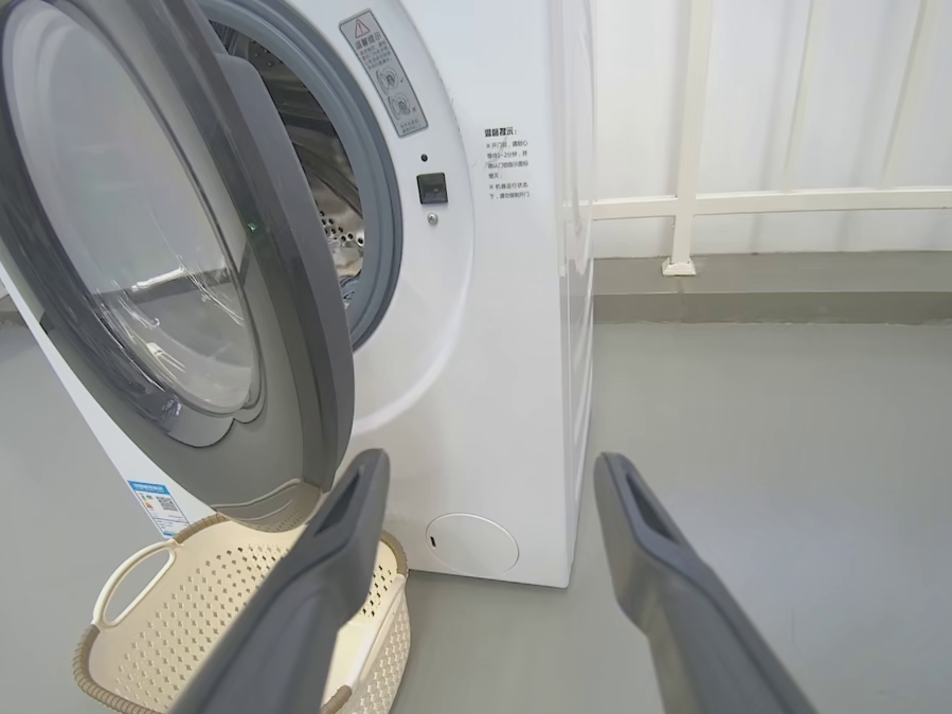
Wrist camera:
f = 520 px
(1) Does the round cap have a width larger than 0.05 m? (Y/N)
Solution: Y
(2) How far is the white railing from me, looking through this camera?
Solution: Looks like 1.013 m.
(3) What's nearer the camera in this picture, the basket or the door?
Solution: The door.
